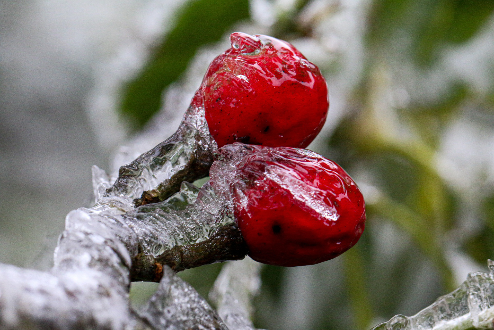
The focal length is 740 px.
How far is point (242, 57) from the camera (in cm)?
7.3
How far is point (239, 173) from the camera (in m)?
0.07
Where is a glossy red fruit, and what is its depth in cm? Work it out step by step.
Pixel: (295, 206)
Edges: (213, 165), (357, 240)
Span in pixels = √((357 − 213)² + (240 − 165)²) = 162 px
Real span ≈ 1.5 cm
Depth = focal length × real span / span in pixels = 740 × 1.5 / 162 = 6.9 cm
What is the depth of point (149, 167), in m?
0.07
